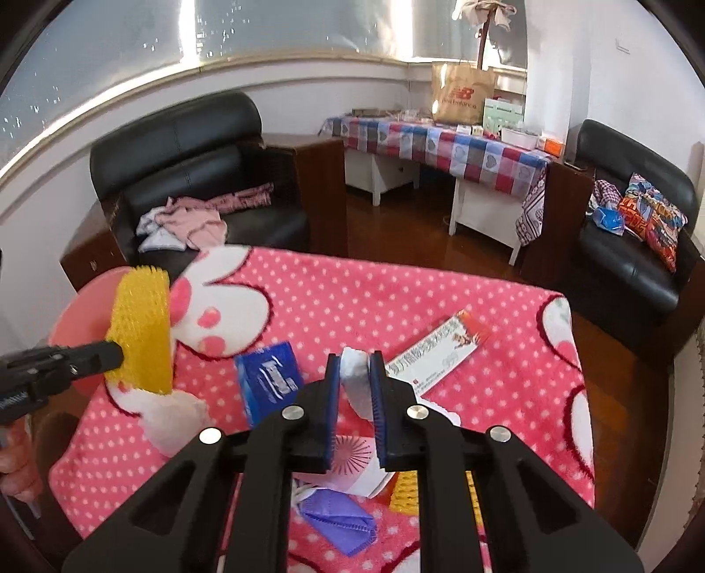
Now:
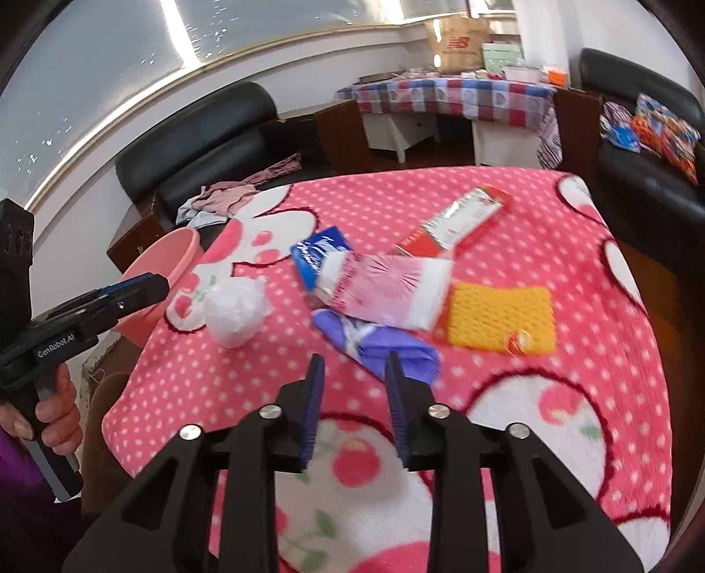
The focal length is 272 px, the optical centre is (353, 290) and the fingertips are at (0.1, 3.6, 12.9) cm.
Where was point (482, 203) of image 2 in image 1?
[456, 343]
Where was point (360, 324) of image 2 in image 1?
[303, 483]
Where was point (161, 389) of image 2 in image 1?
[103, 466]
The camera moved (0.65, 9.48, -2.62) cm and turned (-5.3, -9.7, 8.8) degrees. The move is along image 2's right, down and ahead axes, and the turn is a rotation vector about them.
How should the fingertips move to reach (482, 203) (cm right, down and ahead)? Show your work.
Same point in image 1: (456, 343)
Lens distortion: too large to triangulate
Depth by eye ≈ 23.7 cm
Right of the camera ≈ 12.7 cm
Down from the camera ≈ -8.6 cm
Offset = (right, down, depth) - fingertips = (12.7, -8.6, 23.7) - (0.1, 3.6, 12.9) = (12.6, -12.2, 10.8) cm
Would closing now pinch that exact spot? no
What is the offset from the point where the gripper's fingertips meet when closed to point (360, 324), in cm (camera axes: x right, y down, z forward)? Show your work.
Same point in image 1: (303, 483)
Lens distortion: too large to triangulate
Depth by eye ≈ 18.7 cm
Right of the camera = (x - centre x) × depth / focal length = (360 - 353) × 18.7 / 272 = 0.5 cm
Down from the camera = (y - centre y) × depth / focal length = (324 - 290) × 18.7 / 272 = 2.3 cm
Offset = (right, down, depth) - fingertips = (0.5, 2.3, 18.7) - (0.1, 3.6, 12.9) = (0.4, -1.3, 5.8) cm
Would closing now pinch that exact spot? no
